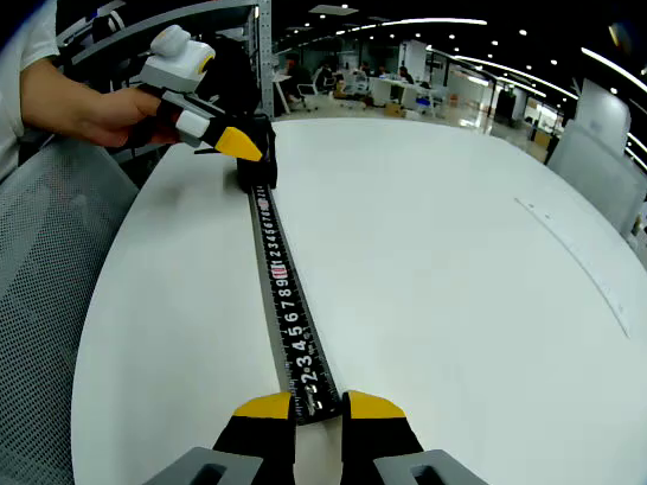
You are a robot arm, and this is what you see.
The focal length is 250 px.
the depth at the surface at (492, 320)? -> 5.8 inches
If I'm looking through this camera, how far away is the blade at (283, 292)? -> 6.5 inches
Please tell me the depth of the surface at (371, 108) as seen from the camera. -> 161.4 inches
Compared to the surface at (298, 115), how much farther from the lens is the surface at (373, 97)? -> 25.0 inches
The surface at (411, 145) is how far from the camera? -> 18.1 inches
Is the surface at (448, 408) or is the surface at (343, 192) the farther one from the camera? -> The surface at (343, 192)
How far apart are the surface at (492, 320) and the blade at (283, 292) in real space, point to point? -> 6.1 inches
